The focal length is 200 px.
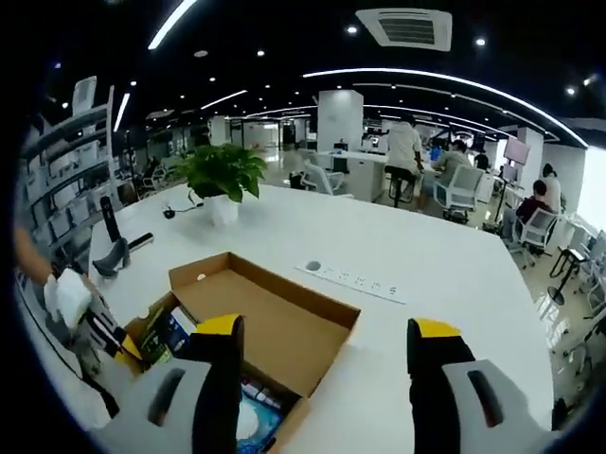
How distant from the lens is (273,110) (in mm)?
5211

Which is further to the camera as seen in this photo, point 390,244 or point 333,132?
point 333,132

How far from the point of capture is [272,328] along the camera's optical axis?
0.260m

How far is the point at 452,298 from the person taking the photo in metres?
0.392

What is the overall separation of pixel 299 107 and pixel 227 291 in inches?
238.76

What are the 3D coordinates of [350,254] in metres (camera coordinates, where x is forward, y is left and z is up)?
(0.573, -0.094, -0.071)

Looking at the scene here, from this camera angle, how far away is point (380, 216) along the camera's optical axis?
0.837 meters

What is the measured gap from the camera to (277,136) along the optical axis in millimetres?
5428

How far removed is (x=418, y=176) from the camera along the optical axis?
2.409 m

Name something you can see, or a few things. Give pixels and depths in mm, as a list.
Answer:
- power strip [350,276]: 485 mm
- potted plant [222,180]: 617 mm
- desk [445,284]: 440 mm
- lid [270,317]: 286 mm
- box [322,364]: 203 mm

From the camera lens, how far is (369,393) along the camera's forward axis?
22.2 cm

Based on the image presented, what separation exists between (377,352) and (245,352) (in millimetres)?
223

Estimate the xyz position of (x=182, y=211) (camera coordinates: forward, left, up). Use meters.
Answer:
(0.871, 0.718, 0.101)

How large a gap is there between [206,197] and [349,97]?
523.4cm

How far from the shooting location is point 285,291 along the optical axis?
1.126 feet

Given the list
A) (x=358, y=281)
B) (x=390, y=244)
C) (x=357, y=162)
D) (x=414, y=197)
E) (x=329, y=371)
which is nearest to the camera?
(x=329, y=371)

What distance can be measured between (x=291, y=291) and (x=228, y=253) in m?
0.171

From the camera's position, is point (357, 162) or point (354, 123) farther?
point (354, 123)
